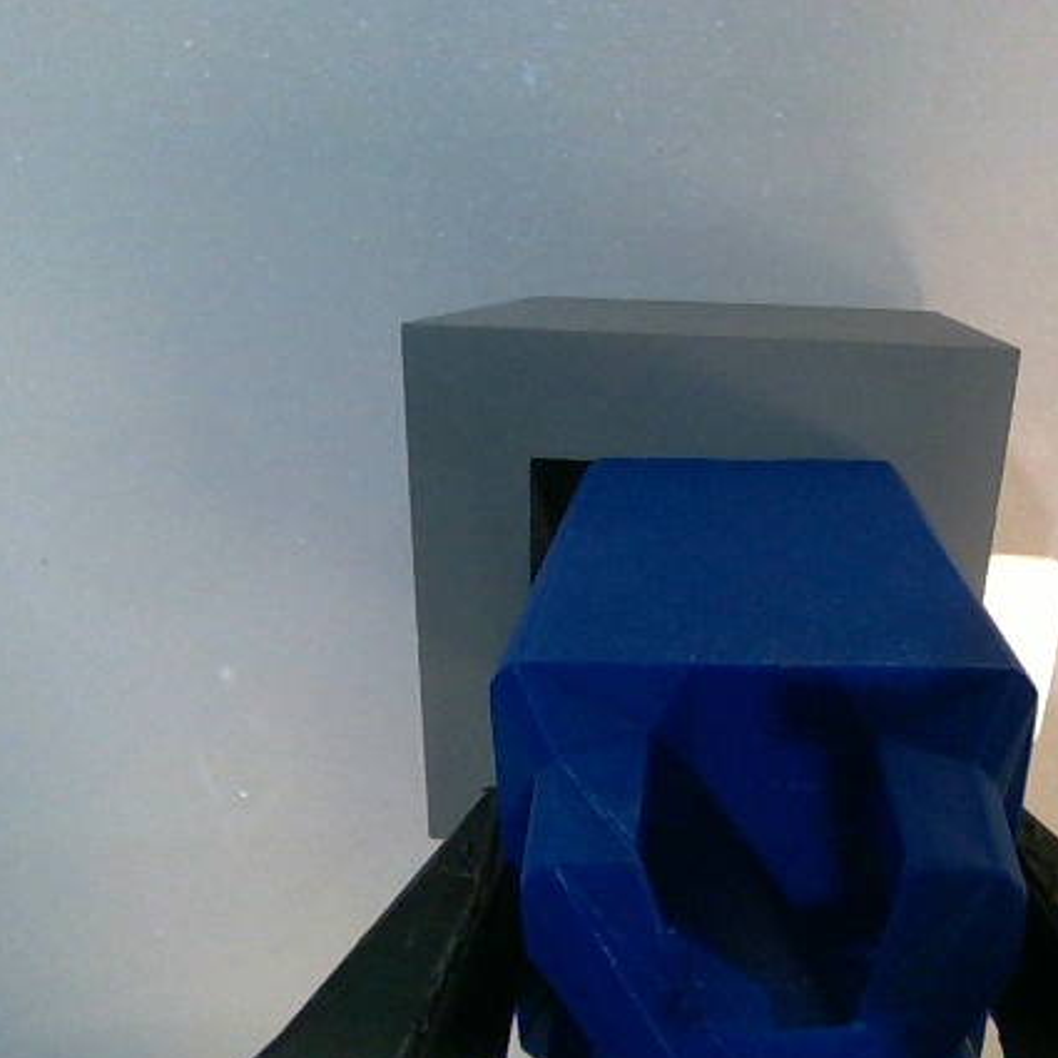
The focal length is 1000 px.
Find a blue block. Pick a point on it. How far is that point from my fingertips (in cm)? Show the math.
Where the fingertips would meet: pixel (745, 829), depth ~ 10.0 cm
Blue block: pixel (763, 705), depth ~ 8.0 cm
Ahead = object depth - fingertip depth = 8.0 - 10.0 = -2.0 cm
Right of the fingertips ~ 0.0 cm
Down from the fingertips ~ -1.5 cm
Distance = sqrt(ahead**2 + right**2 + down**2) = sqrt((-2.0)**2 + 0.0**2 + (-1.5)**2) = 2.5 cm
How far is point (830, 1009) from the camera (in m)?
0.07
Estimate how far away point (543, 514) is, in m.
0.15
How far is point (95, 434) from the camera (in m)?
0.24
